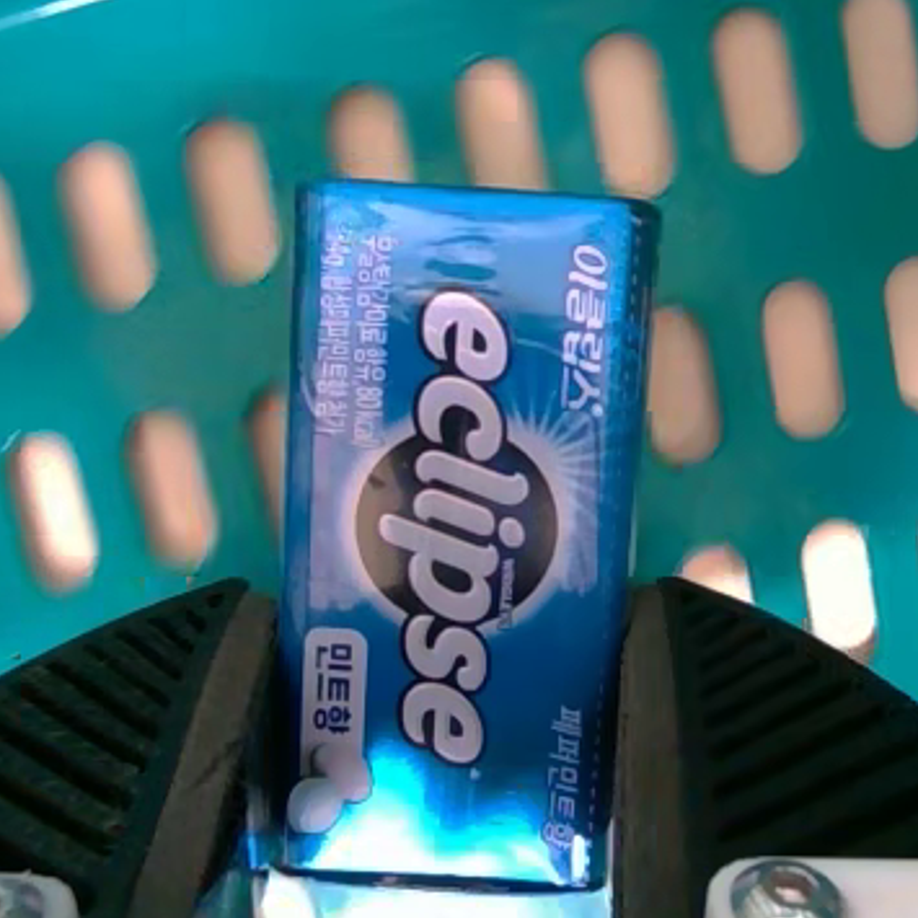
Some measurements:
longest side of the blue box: 76 millimetres
